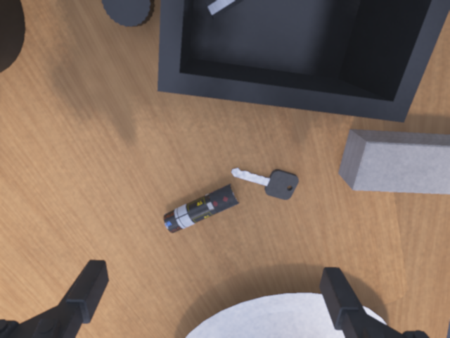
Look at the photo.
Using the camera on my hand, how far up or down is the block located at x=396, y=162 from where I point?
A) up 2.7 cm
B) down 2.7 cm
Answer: A
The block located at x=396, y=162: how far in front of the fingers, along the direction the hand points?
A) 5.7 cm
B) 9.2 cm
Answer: A
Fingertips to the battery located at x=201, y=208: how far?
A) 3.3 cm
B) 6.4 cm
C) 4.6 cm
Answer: B
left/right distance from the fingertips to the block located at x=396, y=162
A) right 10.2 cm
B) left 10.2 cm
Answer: A
